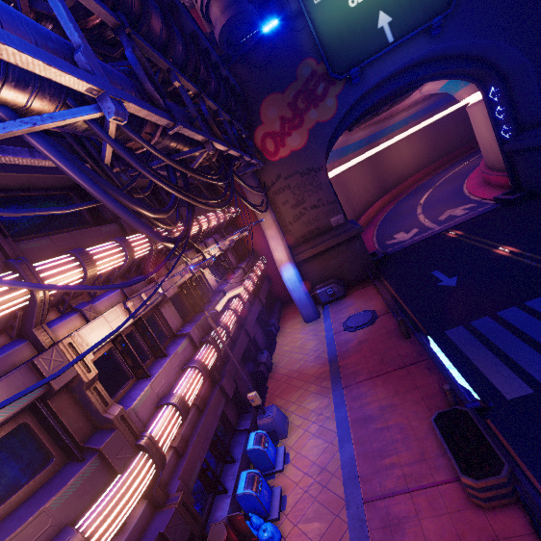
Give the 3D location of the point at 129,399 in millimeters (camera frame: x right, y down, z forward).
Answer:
(-3764, 3435, 7987)

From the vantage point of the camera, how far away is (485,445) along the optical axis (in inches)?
291

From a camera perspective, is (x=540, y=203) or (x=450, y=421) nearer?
(x=450, y=421)

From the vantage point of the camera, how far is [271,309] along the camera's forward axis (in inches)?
948

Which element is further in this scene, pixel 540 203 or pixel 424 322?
pixel 540 203

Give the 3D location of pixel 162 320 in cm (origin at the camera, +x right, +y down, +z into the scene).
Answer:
(-403, 186, 1127)

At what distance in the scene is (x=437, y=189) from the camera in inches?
1632

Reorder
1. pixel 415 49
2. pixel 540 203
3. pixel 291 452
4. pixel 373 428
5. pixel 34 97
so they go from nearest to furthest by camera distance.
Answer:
1. pixel 34 97
2. pixel 373 428
3. pixel 291 452
4. pixel 415 49
5. pixel 540 203

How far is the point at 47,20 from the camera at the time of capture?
23.7 feet

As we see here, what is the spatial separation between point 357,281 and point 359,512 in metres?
16.9

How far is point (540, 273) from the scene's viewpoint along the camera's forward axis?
561 inches

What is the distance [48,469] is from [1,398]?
5.95 ft

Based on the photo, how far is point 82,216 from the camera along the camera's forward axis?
395 inches

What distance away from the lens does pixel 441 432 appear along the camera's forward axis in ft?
27.1

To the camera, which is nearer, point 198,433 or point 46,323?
point 46,323

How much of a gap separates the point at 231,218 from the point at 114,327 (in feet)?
50.1

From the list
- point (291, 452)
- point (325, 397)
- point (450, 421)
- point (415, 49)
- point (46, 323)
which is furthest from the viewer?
point (415, 49)

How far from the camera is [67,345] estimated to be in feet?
21.0

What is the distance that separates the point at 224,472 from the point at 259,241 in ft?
59.5

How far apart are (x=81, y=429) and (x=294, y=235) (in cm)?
1900

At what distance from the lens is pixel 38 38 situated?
13.5ft

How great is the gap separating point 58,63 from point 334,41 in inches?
806

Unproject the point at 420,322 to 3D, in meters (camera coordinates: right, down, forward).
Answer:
(7.28, 2.59, 15.14)
